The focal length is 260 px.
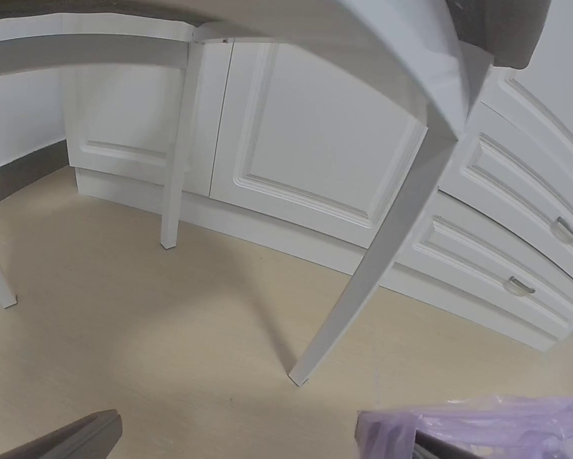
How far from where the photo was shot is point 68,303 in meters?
0.315

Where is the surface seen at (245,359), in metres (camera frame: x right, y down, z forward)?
(-0.056, 0.189, 0.346)

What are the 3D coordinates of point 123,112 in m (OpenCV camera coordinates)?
(-0.329, -0.266, 0.478)

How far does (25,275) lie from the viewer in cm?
32.1

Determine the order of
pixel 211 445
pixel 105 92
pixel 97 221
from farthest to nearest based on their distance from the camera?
pixel 97 221, pixel 105 92, pixel 211 445

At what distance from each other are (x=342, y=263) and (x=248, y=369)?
0.358m

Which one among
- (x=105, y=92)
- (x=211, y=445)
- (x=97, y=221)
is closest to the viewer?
(x=211, y=445)

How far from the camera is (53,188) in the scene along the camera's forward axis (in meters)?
0.589

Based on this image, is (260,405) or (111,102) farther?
(111,102)

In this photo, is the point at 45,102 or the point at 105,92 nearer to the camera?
the point at 105,92

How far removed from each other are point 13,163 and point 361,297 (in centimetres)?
90.9

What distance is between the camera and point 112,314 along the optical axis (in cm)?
33.0

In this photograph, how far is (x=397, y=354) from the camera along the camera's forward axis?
456 millimetres

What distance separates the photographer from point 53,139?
637 millimetres

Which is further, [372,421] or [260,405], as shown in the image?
[260,405]

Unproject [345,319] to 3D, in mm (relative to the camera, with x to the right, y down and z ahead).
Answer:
(66, 93, 270)

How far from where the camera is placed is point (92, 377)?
23.7 cm

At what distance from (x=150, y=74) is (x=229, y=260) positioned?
409 millimetres

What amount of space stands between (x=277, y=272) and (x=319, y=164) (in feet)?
0.770

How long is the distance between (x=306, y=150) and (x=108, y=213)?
484mm

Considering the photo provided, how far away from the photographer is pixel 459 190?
19.30 inches

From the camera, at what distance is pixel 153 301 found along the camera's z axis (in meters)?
0.381

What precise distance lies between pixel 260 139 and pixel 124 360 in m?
0.443
